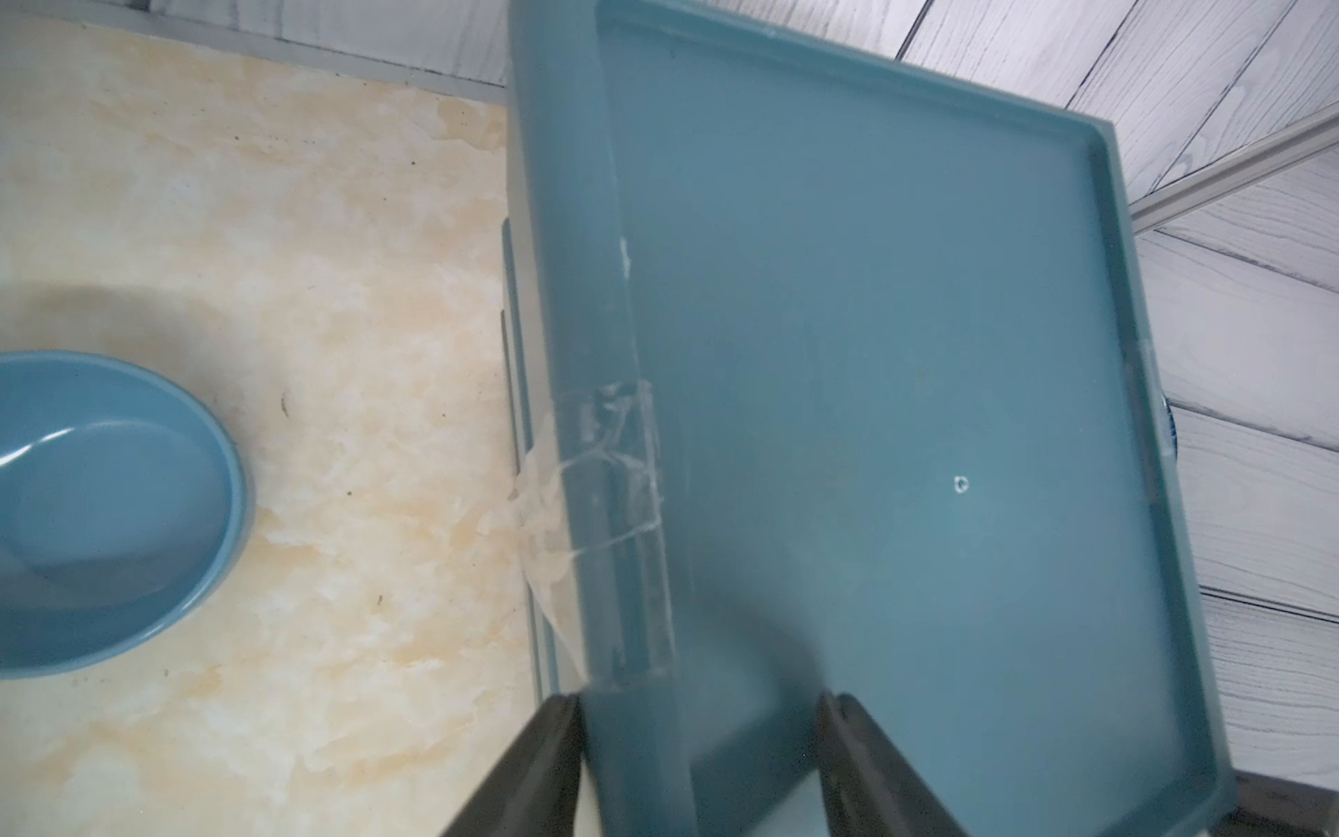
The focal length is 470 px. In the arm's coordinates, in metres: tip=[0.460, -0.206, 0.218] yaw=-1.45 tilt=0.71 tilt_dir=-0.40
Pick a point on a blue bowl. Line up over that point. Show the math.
Blue bowl: pixel (123, 480)
Going straight down, the gripper lands at: (676, 694)
Offset right in the picture: about -0.188 m
Offset up in the picture: about 0.046 m
Picture right, in the arm's axes = (cos(yaw), sin(yaw)) = (cos(-1.45), sin(-1.45)) = (0.121, -0.993)
Picture up, in the arm's axes = (-sin(yaw), cos(yaw)) = (0.993, 0.121)
Move = offset right * picture right + offset up * picture up = -0.188 * (0.121, -0.993) + 0.046 * (0.993, 0.121) = (0.023, 0.192) m
New position = tip + move = (0.460, -0.206) + (0.023, 0.192) = (0.483, -0.014) m
Length of the move = sqrt(0.023^2 + 0.192^2) = 0.193 m
Lined up to begin with (within 0.02 m)? 0.193 >= 0.02, so no
